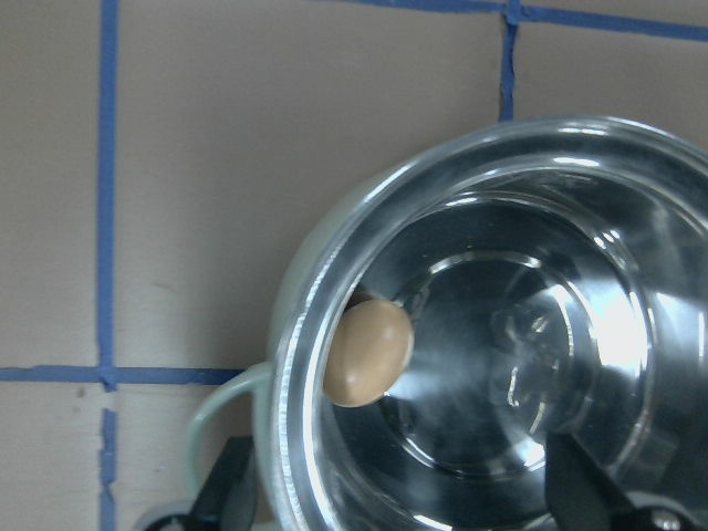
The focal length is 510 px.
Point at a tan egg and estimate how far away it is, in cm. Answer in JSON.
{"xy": [372, 342], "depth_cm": 25.1}
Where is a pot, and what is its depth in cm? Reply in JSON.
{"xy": [539, 246], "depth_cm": 29.1}
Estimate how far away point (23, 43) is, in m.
0.294
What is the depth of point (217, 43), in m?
0.306
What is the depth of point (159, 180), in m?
0.307
